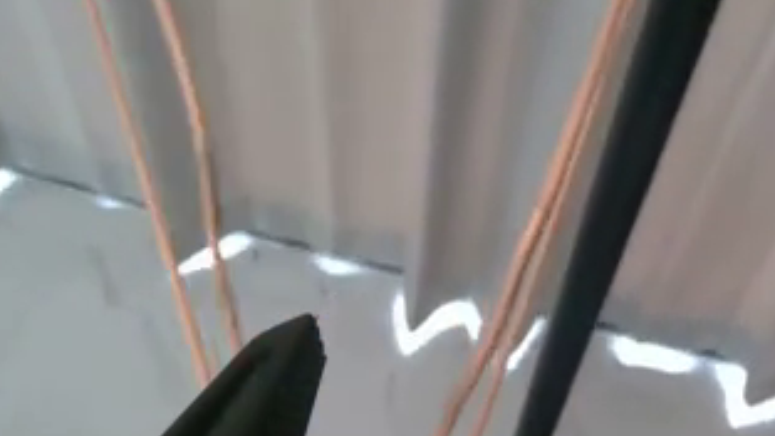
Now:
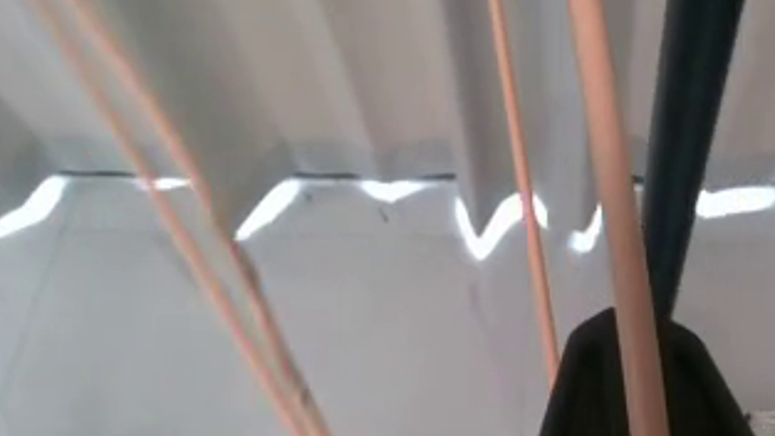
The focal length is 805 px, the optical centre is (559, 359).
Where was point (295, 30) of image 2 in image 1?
[290, 99]
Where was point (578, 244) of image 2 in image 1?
[505, 362]
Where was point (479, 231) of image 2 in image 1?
[412, 326]
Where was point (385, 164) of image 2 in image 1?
[340, 242]
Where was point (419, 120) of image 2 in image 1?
[383, 209]
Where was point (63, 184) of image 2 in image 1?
[11, 179]
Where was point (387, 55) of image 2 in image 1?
[369, 143]
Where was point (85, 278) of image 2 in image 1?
[4, 273]
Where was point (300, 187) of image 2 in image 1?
[250, 243]
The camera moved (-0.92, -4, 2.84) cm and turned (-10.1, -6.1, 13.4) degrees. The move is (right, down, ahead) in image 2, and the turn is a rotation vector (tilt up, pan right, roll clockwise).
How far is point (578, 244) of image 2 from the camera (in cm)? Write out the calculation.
Same point in image 1: (505, 362)
Lens distortion: small
Without the rotation = (505, 362) rotated by (10.1, 6.1, -13.4) degrees = (576, 223)
Shift in y = 223 - 244 = -21 px
Pixels from centre = 223 - 359 = -136 px
Depth = (focal length · move down - pixels from centre · move ahead) / shift = (805 · (-4) - (-136) · 2.84) / (-21) = (-3220 - (-386.24)) / (-21) = -2833.76 / (-21) = 134.9 cm
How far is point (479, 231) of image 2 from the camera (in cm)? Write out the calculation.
Same point in image 1: (412, 326)
Lens distortion: small
Without the rotation = (412, 326) rotated by (10.1, 6.1, -13.4) degrees = (476, 210)
Shift in y = 210 - 231 = -21 px
Pixels from centre = 210 - 359 = -149 px
Depth = (focal length · move down - pixels from centre · move ahead) / shift = (805 · (-4) - (-149) · 2.84) / (-21) = (-3220 - (-423.16)) / (-21) = -2796.84 / (-21) = 133.2 cm
